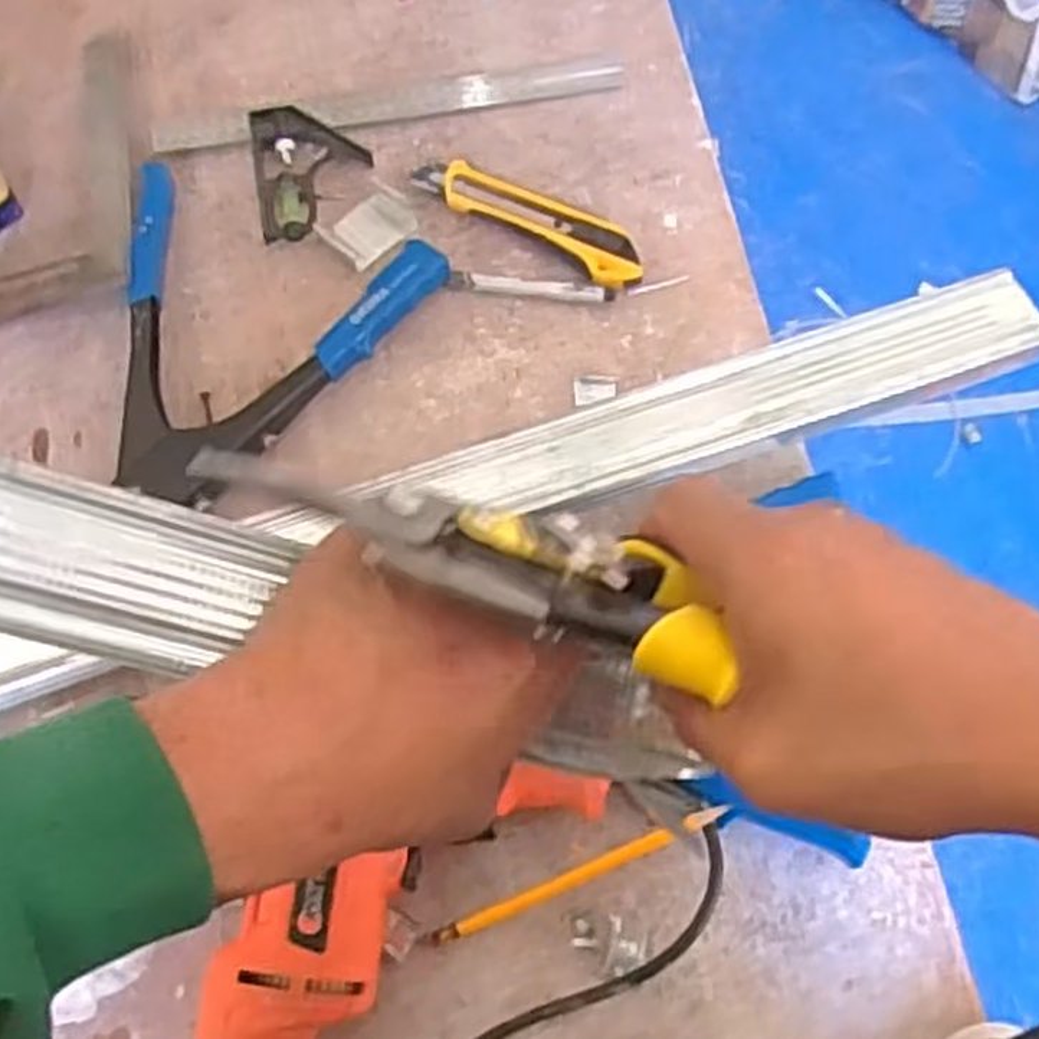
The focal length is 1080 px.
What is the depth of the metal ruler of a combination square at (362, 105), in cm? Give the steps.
Edge pixels: (151, 141), (623, 71)
Real span parallel to the image plane ≈ 30.1 cm
Span in pixels = √((623 − 151)² + (141 − 71)²) = 477 px
Depth = focal length × real span / span in pixels = 1080 × 30.1 / 477 = 68.2 cm
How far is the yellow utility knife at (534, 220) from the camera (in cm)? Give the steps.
Edge pixels: (421, 167), (641, 281)
Real span parallel to the image plane ≈ 15.0 cm
Span in pixels = √((641 − 421)² + (281 − 167)²) = 248 px
Depth = focal length × real span / span in pixels = 1080 × 15.0 / 248 = 65.3 cm
